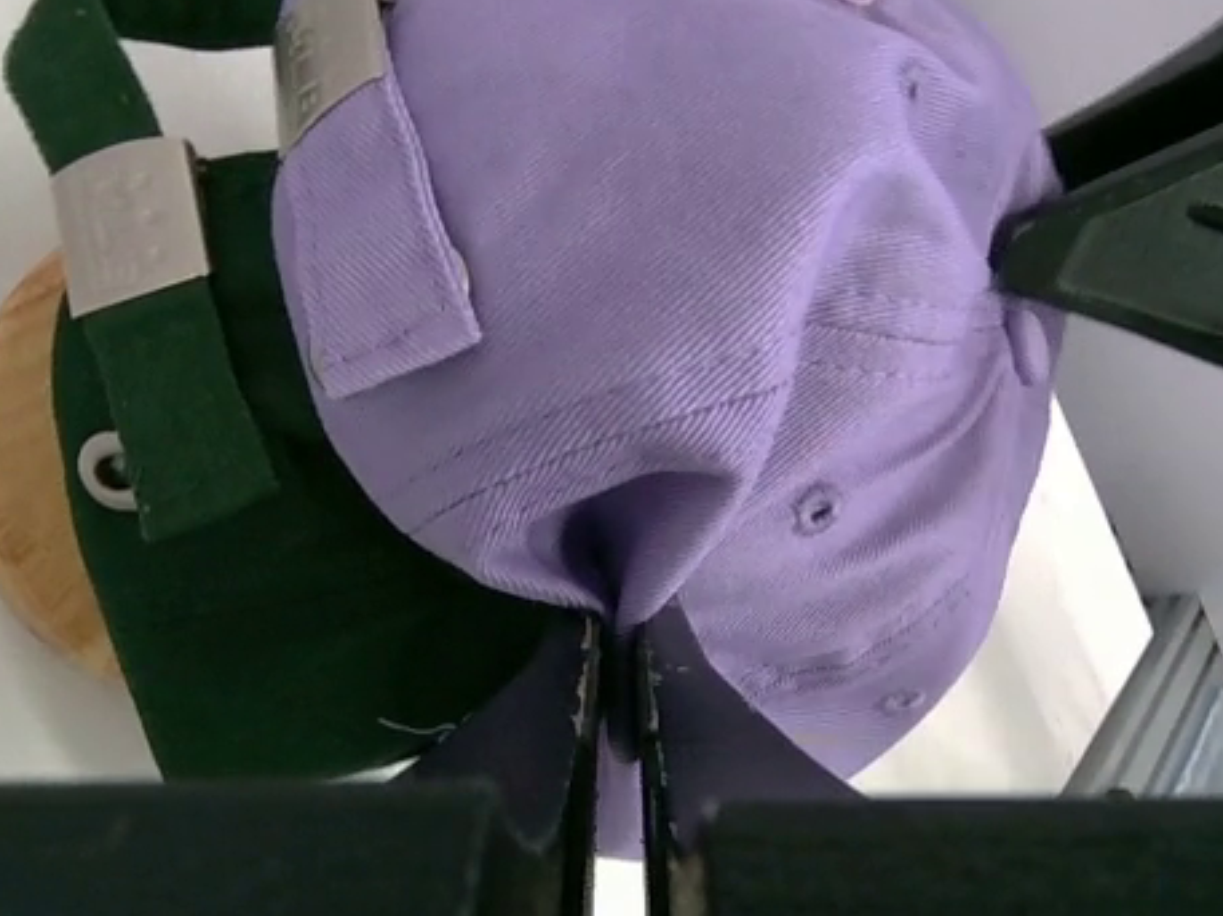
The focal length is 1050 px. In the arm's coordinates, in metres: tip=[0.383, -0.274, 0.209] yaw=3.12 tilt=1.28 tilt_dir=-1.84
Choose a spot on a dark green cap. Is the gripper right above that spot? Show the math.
Dark green cap: pixel (276, 606)
Where the gripper would land: (619, 604)
Offset right in the picture ~ -0.032 m
Offset up in the picture ~ 0.003 m
Picture right, in the arm's axes = (cos(yaw), sin(yaw)) = (cos(3.12), sin(3.12)) = (-1.000, 0.022)
Picture up, in the arm's axes = (-sin(yaw), cos(yaw)) = (-0.022, -1.000)
Move = offset right * picture right + offset up * picture up = -0.032 * (-1.000, 0.022) + 0.003 * (-0.022, -1.000) = (0.032, -0.004) m
Target = tip + move = (0.383, -0.274) + (0.032, -0.004) = (0.415, -0.278) m
Distance to move = sqrt(0.032**2 + (-0.004)**2) = 0.032 m
Lined up (within 0.02 m)? 0.032 >= 0.02, so no
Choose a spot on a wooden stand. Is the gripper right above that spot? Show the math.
Wooden stand: pixel (9, 472)
Where the gripper would land: (619, 604)
Offset right in the picture ~ -0.052 m
Offset up in the picture ~ 0.059 m
Picture right, in the arm's axes = (cos(yaw), sin(yaw)) = (cos(3.12), sin(3.12)) = (-1.000, 0.022)
Picture up, in the arm's axes = (-sin(yaw), cos(yaw)) = (-0.022, -1.000)
Move = offset right * picture right + offset up * picture up = -0.052 * (-1.000, 0.022) + 0.059 * (-0.022, -1.000) = (0.051, -0.060) m
Target = tip + move = (0.383, -0.274) + (0.051, -0.060) = (0.434, -0.334) m
Distance to move = sqrt(0.051**2 + (-0.060)**2) = 0.079 m
Lined up (within 0.02 m)? 0.079 >= 0.02, so no
